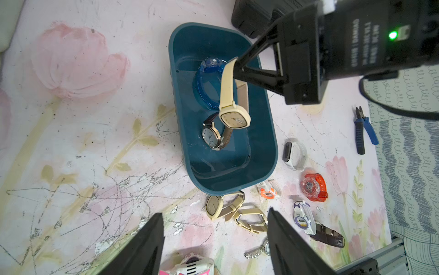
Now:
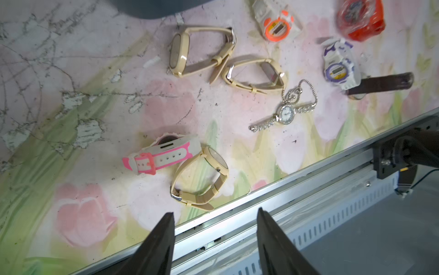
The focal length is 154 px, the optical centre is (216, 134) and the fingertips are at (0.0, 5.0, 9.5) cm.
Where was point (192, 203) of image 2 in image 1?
out of view
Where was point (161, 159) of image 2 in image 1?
out of view
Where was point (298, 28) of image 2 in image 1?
[278, 195]
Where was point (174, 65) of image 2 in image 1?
[212, 213]
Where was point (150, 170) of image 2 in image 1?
out of view
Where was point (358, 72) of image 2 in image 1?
[314, 225]
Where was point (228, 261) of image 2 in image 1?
out of view
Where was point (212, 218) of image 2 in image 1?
out of view
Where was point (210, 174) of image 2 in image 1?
out of view
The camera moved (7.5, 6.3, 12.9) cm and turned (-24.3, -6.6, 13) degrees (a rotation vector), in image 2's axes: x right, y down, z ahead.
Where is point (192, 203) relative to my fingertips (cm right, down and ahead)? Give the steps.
Match in image 1: out of view, so can't triangulate
Depth by eye ≈ 17.6 cm
Right of the camera ≈ -2.7 cm
Down from the camera ≈ 7.4 cm
From the fingertips = (right, down, depth) - fingertips = (-2.7, 7.4, 17.6) - (0.0, 5.0, 9.5) = (-2.7, 2.4, 8.1) cm
Would the fingertips close on that exact spot? no
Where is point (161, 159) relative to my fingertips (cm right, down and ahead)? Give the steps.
Match in image 1: out of view, so can't triangulate
Depth by eye ≈ 13.8 cm
Right of the camera = (x - centre x) × depth / focal length = (161 - 216) × 13.8 / 154 = -4.9 cm
Down from the camera = (y - centre y) × depth / focal length = (159 - 134) × 13.8 / 154 = 2.2 cm
From the fingertips = (right, down, depth) - fingertips = (-4.9, 2.2, 13.8) - (0.0, 5.0, 9.5) = (-4.9, -2.8, 4.3) cm
Would the fingertips close on that exact spot? no
